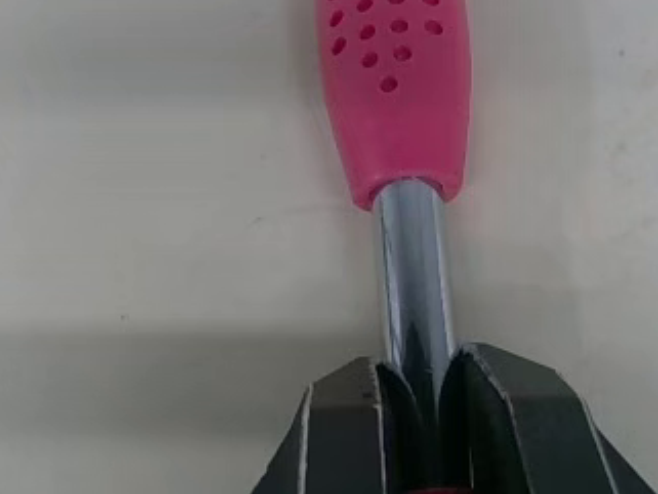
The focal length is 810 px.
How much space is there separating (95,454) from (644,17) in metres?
0.105

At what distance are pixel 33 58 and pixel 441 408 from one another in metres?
0.091

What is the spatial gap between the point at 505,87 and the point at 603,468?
72 millimetres

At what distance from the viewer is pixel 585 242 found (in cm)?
11.2

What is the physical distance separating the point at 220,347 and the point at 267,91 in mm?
43

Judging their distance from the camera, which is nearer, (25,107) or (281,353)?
(281,353)

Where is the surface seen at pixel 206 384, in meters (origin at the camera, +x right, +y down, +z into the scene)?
(-0.017, 0.019, 0.108)

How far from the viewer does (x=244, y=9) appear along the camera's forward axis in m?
0.136

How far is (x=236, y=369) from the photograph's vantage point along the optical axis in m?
0.109

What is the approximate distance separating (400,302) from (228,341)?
0.026 meters

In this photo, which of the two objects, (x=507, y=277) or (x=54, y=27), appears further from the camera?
(x=54, y=27)

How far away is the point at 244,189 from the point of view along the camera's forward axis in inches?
4.76

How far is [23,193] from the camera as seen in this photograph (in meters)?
0.125

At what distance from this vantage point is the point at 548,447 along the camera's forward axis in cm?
6.8

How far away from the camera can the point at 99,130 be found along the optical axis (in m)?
0.129

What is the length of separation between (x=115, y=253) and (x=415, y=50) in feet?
0.169

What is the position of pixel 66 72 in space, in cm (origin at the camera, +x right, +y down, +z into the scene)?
(-4.3, -2.8, 13.5)

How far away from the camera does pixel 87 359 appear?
11.2cm

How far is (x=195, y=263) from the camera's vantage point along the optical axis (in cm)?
11.6

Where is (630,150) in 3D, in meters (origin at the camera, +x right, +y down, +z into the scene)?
(0.044, -0.014, 0.117)
